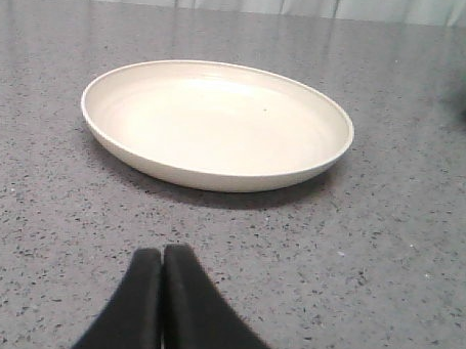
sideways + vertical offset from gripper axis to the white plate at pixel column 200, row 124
right by 1.4 in and down by 2.1 in
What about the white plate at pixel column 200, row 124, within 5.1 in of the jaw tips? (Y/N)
N
